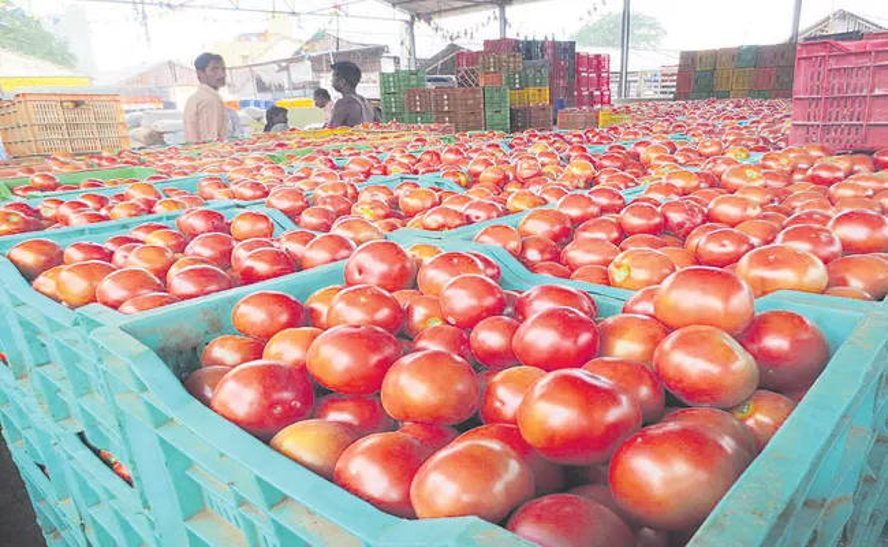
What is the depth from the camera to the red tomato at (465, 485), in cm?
28.3
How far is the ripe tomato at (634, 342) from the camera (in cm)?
41.9
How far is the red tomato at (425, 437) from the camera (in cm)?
36.3
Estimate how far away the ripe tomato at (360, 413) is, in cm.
39.9
